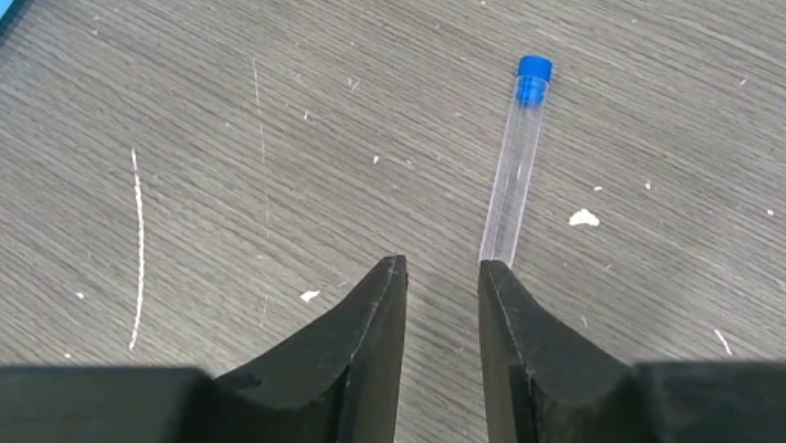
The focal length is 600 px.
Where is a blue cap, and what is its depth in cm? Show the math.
Position in the image: (534, 67)
Edge pixels: (532, 106), (536, 55)
Span in the image = √((536 − 532)² + (106 − 55)²) = 51 px
Real span ≈ 1.9 cm
Distance = focal length × real span / span in the image = 600 × 1.9 / 51 = 22.4 cm
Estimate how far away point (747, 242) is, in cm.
21.7
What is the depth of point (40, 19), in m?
0.262
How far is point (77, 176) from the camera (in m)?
0.245
